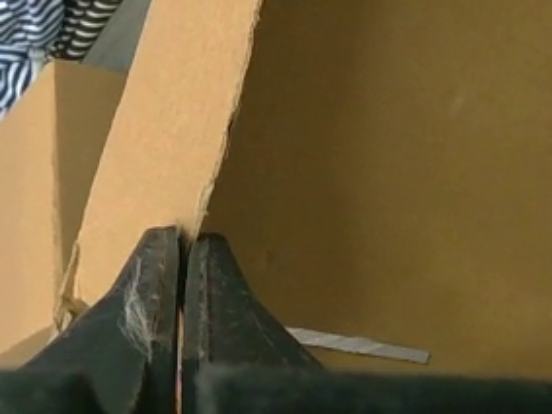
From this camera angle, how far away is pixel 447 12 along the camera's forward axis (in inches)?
7.43

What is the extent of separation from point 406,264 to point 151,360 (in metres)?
0.130

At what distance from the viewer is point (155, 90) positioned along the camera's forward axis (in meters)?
0.159

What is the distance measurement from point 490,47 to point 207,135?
3.70 inches

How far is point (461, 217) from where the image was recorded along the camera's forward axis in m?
0.212

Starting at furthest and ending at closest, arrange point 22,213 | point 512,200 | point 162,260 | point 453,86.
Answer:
point 22,213 > point 512,200 > point 453,86 > point 162,260

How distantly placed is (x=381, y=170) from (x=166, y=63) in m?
0.064

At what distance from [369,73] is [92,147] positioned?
350 mm

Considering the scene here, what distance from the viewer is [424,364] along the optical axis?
0.728 ft

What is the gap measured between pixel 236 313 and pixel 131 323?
0.046ft

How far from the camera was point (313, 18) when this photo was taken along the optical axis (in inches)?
6.80

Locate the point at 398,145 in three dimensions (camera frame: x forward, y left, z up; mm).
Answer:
(193, -30, 15)

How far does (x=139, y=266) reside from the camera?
12.1 cm

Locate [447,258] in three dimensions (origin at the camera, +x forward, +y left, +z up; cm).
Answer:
(21.4, -4.6, -1.4)

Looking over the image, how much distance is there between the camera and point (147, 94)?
162 millimetres

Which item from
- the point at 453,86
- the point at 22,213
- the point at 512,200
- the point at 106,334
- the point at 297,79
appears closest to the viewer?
the point at 106,334

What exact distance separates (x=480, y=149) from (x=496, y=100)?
0.044 feet

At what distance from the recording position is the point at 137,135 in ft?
0.529

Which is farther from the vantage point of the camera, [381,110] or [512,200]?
[512,200]

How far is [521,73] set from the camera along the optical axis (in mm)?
206

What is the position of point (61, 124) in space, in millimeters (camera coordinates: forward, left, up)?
(491, 142, 55)

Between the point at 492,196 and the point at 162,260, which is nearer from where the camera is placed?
the point at 162,260

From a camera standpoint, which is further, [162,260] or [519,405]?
[162,260]
